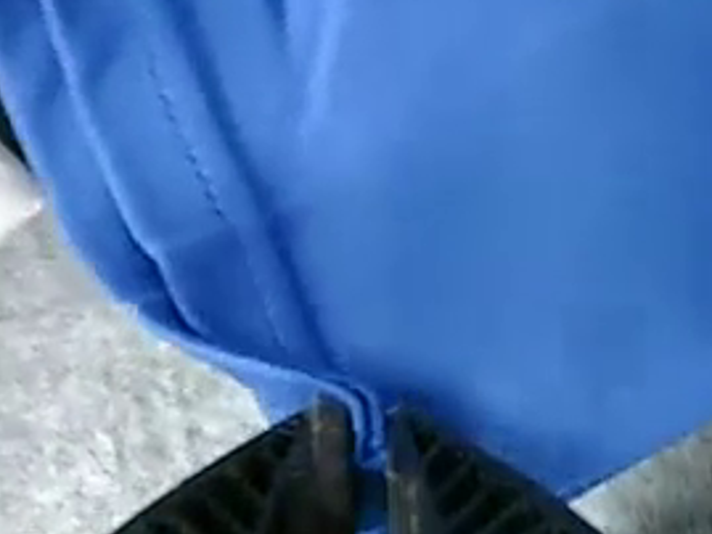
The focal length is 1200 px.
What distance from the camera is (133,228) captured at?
0.550 ft

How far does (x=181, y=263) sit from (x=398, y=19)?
4.5 cm

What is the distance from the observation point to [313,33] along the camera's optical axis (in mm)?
166

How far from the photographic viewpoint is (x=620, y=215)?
0.160 meters

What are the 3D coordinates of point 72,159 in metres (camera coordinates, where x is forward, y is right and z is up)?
(0.171, -0.040, 0.015)

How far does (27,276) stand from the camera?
20.2 centimetres

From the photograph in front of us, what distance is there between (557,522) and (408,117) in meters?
0.071

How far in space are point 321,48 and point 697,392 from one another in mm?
70

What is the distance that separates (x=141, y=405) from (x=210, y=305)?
4.5 cm

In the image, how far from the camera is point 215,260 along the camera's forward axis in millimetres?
168

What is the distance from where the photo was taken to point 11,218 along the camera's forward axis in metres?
0.198

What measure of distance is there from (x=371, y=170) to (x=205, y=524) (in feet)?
0.219

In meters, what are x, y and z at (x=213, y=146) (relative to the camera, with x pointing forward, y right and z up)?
(0.167, -0.020, 0.017)

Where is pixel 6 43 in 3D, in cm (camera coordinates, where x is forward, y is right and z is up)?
(16.9, -4.8, 3.1)

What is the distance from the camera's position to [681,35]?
0.507 ft

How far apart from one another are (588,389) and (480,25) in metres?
0.052

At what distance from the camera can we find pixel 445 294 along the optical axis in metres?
0.167

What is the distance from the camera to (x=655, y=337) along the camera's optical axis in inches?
6.36
